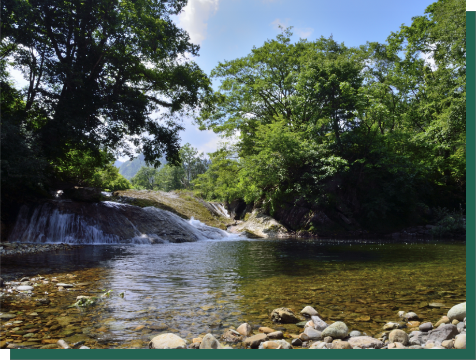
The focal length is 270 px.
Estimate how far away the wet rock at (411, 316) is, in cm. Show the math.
Opposite edges: (403, 317), (418, 316)
Physical size ≈ 17.9 cm
Size in the image = √((418 - 403)² + (317 - 316)²) = 15 px
Distance = focal length · physical size / size in the image = 270 · 17.9 / 15 = 322.2 cm
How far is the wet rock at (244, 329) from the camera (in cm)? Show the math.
Opposite edges: (240, 334), (249, 324)
Physical size ≈ 14.8 cm
Size in the image = √((249 - 240)² + (334 - 324)²) = 13 px
Distance = focal length · physical size / size in the image = 270 · 14.8 / 13 = 307.4 cm
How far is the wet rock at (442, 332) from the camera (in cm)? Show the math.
Opposite edges: (421, 341), (457, 327)
Physical size ≈ 37.6 cm
Size in the image = √((457 - 421)² + (341 - 327)²) = 39 px
Distance = focal length · physical size / size in the image = 270 · 37.6 / 39 = 260.3 cm
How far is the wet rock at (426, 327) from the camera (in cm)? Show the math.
Opposite edges: (418, 328), (433, 326)
Physical size ≈ 16.0 cm
Size in the image = √((433 - 418)² + (328 - 326)²) = 15 px
Distance = focal length · physical size / size in the image = 270 · 16.0 / 15 = 288.0 cm
